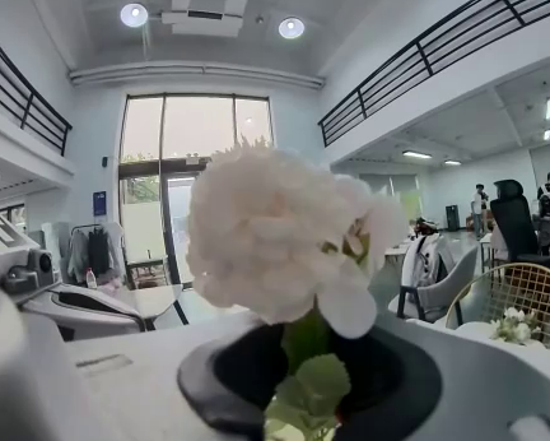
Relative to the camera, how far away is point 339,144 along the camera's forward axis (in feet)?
13.064

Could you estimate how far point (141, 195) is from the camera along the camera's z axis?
150.16 inches

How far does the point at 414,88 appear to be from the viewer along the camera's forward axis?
78.11 inches

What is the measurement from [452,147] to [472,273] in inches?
196.08

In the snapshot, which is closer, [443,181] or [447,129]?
[447,129]

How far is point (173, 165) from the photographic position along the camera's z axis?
13.068 feet

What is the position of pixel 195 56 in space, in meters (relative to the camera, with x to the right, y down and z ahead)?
(-1.963, -3.592, 3.478)

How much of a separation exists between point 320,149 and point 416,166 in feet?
12.417

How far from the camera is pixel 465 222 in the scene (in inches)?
172.09

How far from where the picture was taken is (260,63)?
12.702 ft

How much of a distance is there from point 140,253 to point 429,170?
8645 mm

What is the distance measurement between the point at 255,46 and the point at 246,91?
121.4 cm

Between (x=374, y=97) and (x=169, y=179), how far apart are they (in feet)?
14.632

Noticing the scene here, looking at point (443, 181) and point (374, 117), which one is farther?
point (443, 181)

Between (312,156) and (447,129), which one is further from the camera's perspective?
(312,156)

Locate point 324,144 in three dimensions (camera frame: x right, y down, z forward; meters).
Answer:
(1.216, -1.962, 4.599)

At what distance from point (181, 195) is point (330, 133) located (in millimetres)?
3731

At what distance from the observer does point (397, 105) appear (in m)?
2.343

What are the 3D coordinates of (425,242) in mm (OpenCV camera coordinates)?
(865, 141, 896)

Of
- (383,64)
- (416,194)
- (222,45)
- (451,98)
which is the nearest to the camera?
(451,98)

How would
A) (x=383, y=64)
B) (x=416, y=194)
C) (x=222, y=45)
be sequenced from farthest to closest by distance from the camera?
1. (x=416, y=194)
2. (x=222, y=45)
3. (x=383, y=64)

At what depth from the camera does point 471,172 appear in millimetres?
3816

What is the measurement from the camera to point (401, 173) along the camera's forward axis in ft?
17.644
